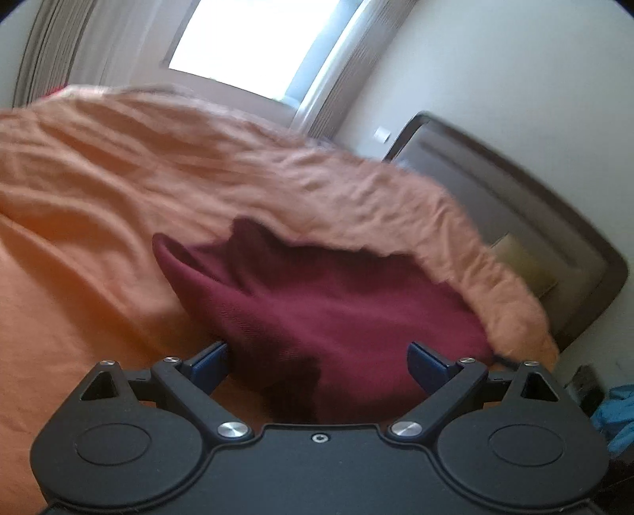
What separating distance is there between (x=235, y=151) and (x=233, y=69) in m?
2.82

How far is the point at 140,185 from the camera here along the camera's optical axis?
0.34 metres

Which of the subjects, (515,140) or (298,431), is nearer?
(298,431)

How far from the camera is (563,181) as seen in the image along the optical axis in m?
1.22

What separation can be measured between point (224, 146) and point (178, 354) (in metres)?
0.49

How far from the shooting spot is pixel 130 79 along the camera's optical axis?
165.7 cm

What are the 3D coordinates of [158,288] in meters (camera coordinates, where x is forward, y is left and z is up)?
(0.225, 0.138, -0.012)

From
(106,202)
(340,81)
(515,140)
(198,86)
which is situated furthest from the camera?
(340,81)

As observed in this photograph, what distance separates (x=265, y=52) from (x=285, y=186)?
3.04 metres

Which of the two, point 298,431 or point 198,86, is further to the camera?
point 198,86

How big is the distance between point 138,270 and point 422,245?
2.106 feet

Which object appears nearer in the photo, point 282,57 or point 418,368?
point 418,368

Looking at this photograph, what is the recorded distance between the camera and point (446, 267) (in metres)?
0.68

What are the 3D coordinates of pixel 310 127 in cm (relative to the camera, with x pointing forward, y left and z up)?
(269.3, 11.2, 145.4)

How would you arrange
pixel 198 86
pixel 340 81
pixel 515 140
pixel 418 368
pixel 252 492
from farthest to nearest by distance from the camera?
pixel 340 81 → pixel 198 86 → pixel 515 140 → pixel 418 368 → pixel 252 492

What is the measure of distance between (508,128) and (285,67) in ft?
8.13

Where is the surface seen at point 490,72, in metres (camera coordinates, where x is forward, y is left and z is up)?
(1.526, -1.231, 1.471)

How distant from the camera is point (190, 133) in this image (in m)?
0.50

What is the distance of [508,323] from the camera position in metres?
0.59

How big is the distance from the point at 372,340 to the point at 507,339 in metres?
0.42

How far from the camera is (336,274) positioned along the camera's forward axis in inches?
14.62

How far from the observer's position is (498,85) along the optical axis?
149.9 centimetres

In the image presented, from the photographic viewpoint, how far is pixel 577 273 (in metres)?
1.08
